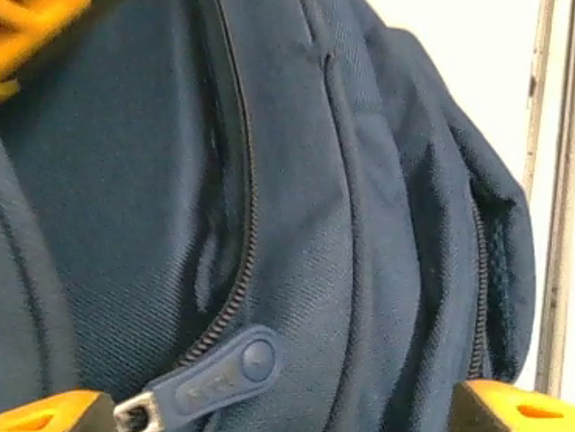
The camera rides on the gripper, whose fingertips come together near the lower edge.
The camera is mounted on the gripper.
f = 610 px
TCP correction for the backpack at <314, 202> (millimetres; positive means right and down): [+7, -4]
the backpack at <314, 202> approach depth from the jaw tips (millimetres): 66
